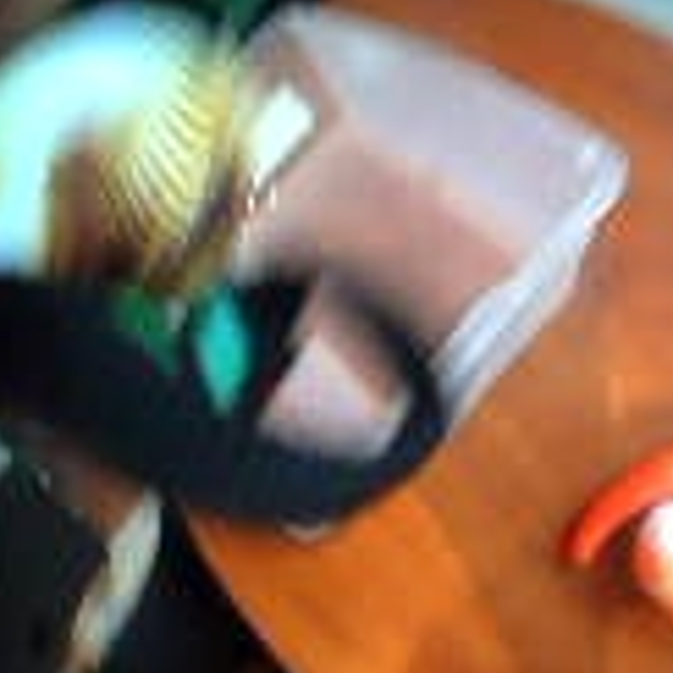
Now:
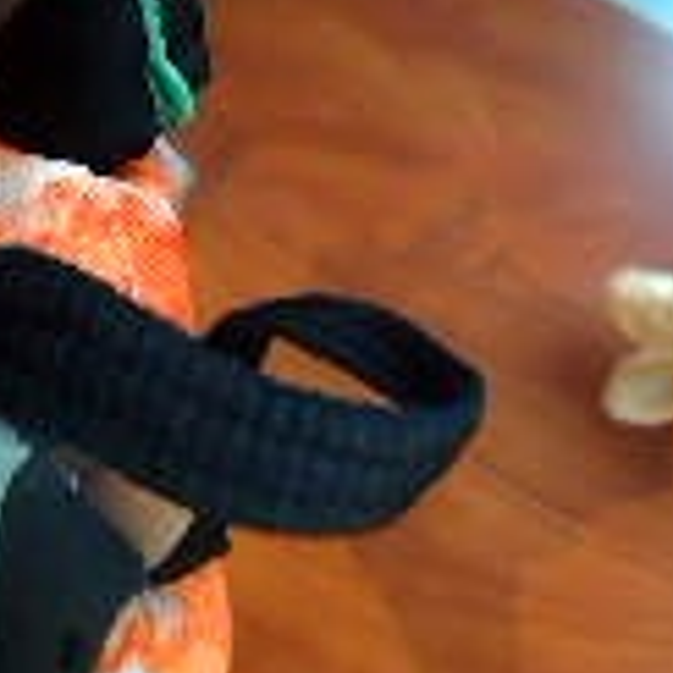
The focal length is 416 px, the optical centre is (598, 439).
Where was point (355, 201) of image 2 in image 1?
out of view
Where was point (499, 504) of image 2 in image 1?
out of view
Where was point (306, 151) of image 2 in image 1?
[669, 286]
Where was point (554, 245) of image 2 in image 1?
out of view
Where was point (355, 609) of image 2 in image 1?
out of view
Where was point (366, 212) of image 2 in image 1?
out of view
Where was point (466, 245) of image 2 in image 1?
out of view
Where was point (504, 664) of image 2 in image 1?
out of view
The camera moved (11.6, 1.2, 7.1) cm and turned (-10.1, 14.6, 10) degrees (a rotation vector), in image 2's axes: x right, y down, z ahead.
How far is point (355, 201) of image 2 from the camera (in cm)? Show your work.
In image 1: out of view, so can't triangulate
Depth ≈ 17.3 cm
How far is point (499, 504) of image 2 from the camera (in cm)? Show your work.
In image 1: out of view, so can't triangulate
Depth ≈ 21.0 cm
